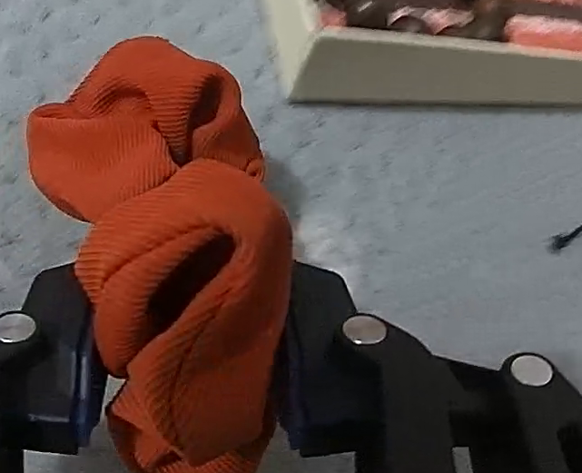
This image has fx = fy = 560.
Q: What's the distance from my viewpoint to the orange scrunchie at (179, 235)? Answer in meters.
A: 0.08
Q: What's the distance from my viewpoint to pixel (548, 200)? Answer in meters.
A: 0.21
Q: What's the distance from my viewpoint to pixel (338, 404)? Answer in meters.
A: 0.08
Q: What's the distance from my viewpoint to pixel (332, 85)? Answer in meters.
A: 0.18
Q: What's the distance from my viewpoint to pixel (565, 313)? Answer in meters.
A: 0.19
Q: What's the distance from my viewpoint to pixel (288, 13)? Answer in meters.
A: 0.17
